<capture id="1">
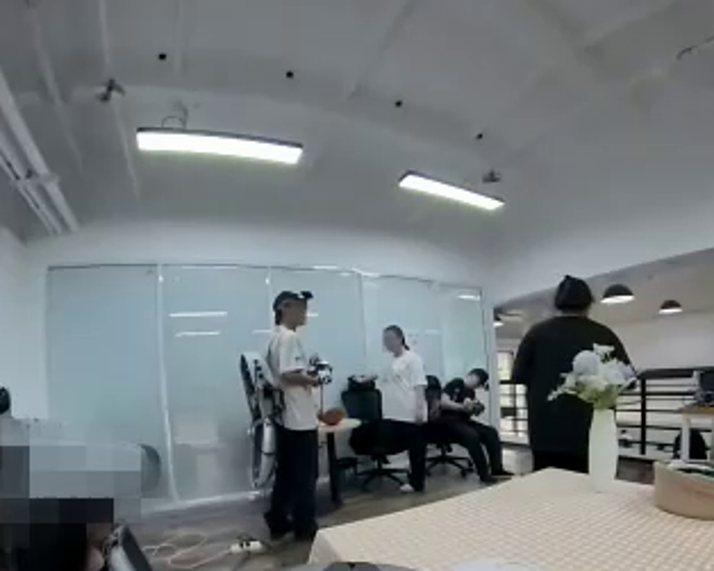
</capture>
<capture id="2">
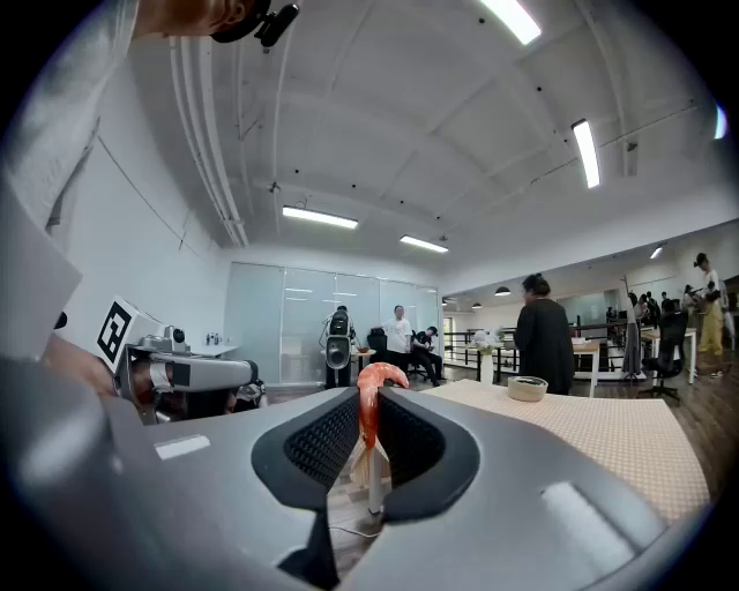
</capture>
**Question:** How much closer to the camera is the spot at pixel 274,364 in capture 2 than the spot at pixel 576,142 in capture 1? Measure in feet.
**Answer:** 2.6

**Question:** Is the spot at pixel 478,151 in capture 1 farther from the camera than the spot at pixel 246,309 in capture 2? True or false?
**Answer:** true

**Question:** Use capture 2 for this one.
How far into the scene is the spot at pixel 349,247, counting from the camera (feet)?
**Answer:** 13.0

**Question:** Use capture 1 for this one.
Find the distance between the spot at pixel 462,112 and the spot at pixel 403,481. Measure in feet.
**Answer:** 12.6

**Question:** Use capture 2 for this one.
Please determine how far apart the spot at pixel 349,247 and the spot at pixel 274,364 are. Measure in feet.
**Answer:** 9.6

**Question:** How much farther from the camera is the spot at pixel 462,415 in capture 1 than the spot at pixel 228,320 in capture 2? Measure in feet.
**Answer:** 2.1

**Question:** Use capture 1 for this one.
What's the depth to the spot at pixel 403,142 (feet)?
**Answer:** 11.6

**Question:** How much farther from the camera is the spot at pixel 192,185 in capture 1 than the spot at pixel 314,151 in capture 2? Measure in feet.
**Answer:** 4.3

